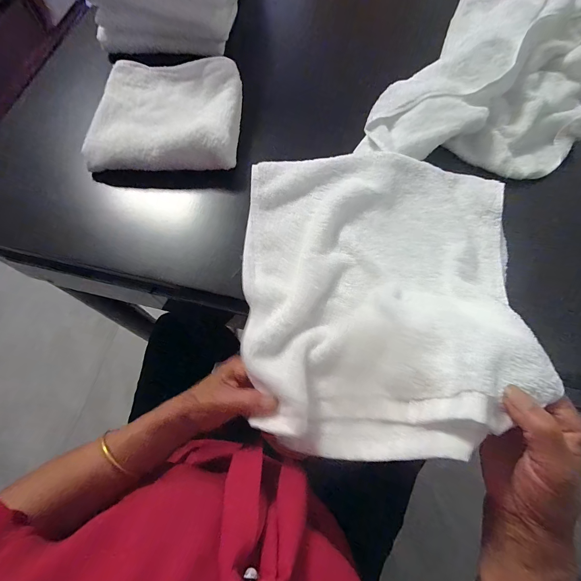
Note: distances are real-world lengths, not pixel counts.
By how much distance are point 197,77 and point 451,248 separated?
40.5cm

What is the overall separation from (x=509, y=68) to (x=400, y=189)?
0.223 m

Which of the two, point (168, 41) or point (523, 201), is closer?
point (168, 41)

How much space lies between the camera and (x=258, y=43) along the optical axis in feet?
2.545

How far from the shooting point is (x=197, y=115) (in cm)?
41.4

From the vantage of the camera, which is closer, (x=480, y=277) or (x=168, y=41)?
(x=480, y=277)

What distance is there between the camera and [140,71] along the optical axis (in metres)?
0.445

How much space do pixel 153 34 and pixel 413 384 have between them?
24.34 inches

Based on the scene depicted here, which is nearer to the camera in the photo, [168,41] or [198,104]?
[198,104]

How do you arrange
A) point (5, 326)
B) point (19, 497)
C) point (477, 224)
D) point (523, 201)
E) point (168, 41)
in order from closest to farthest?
point (19, 497)
point (477, 224)
point (168, 41)
point (523, 201)
point (5, 326)

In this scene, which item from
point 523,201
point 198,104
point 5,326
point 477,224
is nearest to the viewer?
point 477,224

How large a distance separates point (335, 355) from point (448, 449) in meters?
0.123

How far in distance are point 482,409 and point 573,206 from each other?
537 mm

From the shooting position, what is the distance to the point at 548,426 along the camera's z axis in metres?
0.208

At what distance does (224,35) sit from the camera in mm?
503

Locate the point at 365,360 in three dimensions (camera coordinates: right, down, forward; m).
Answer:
(0.071, 0.067, 0.301)

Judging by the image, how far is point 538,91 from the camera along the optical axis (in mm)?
434

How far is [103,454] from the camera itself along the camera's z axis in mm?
318

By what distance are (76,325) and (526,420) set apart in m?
1.357

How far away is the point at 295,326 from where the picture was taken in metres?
0.330

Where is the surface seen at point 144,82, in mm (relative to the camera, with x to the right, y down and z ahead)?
(-204, -291, 445)

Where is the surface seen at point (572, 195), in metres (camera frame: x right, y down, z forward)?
(0.488, -0.164, 0.550)

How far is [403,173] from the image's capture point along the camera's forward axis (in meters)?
0.400
